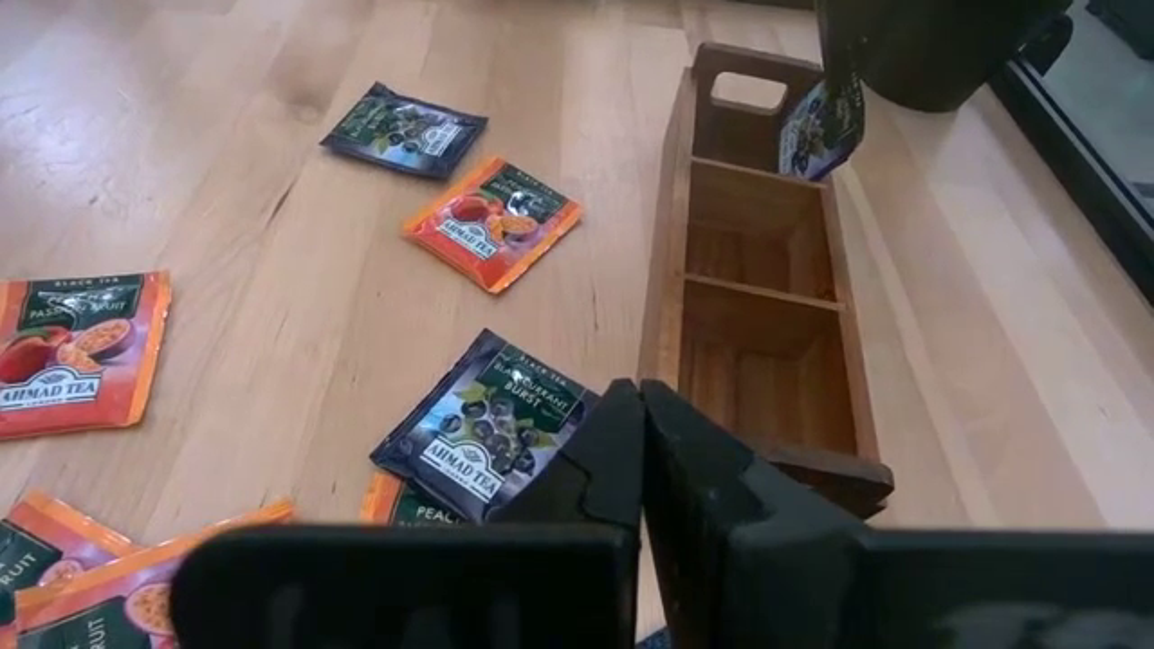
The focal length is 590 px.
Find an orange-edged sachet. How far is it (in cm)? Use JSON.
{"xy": [498, 219], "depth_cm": 30.8}
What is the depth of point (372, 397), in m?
0.24
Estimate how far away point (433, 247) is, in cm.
29.2
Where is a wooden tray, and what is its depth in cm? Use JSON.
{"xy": [751, 343], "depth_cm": 26.2}
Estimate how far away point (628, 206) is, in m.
0.33
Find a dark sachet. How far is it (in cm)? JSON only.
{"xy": [482, 433], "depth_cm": 23.5}
